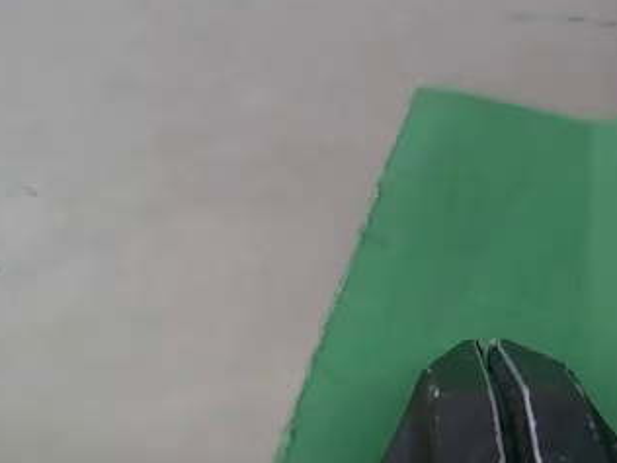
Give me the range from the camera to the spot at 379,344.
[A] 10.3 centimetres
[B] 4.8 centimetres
A
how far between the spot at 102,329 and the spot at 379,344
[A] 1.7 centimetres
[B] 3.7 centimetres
B
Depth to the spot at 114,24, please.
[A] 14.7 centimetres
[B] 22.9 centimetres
A
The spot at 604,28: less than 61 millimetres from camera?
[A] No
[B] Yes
A
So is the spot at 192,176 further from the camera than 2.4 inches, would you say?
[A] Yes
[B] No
A
